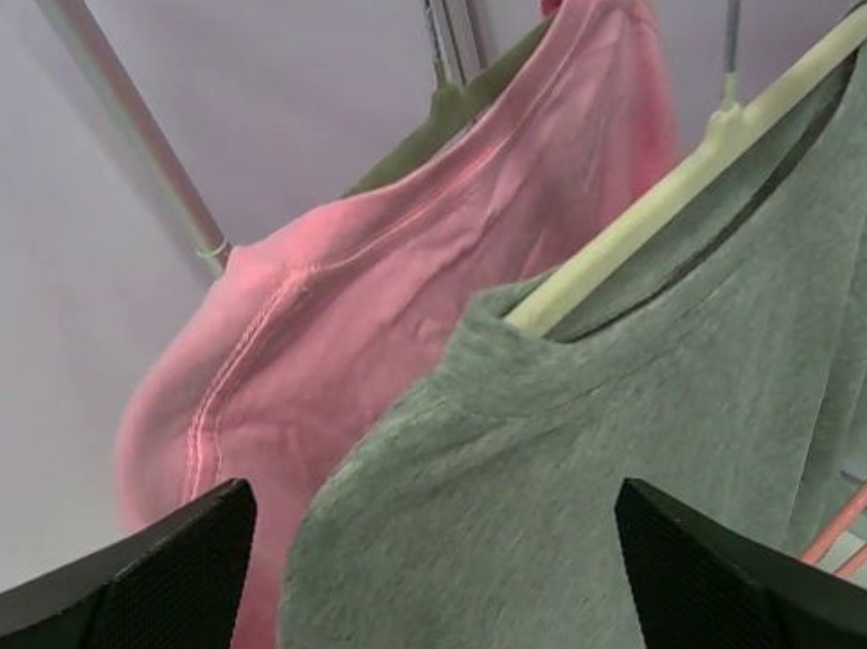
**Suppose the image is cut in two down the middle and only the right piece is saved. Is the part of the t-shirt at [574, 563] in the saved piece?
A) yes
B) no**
A) yes

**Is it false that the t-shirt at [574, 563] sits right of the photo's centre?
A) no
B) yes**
A) no

